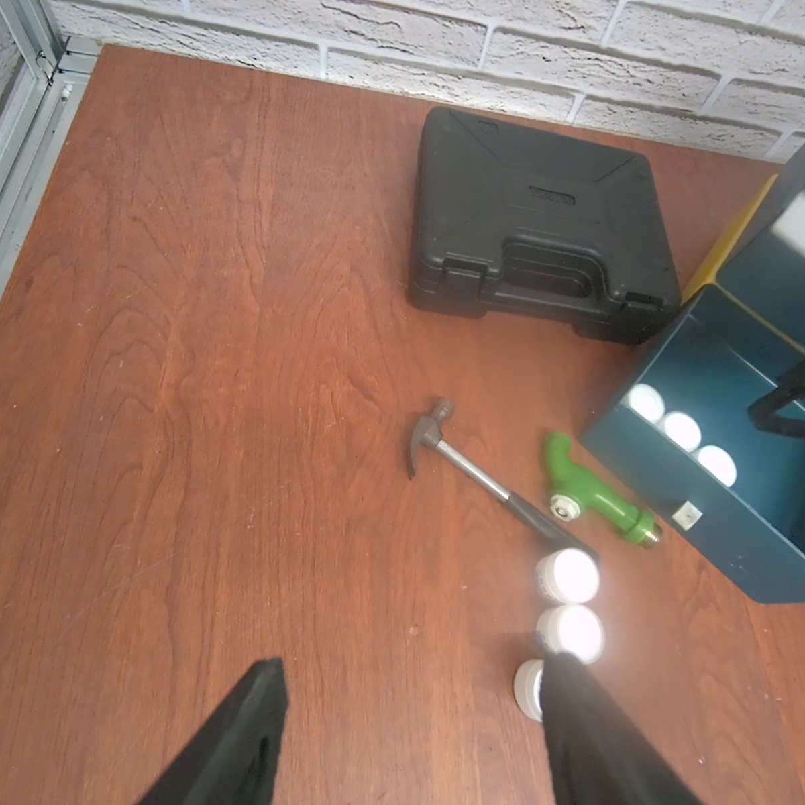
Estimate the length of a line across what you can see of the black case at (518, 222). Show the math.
True size ≈ 22.1 cm
Endpoints: (418, 205), (668, 248)
Apparent size = √((668 − 418)² + (248 − 205)²) = 254 px
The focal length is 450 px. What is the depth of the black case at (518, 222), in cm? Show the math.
Distance = focal length × true size / apparent size = 450 × 22.1 / 254 = 39.2 cm
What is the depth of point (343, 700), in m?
0.284
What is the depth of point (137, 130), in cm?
44.0
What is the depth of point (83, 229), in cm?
38.7
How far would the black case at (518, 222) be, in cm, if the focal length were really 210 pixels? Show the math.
Distance = focal length × true size / apparent size = 210 × 22.1 / 254 = 18.3 cm
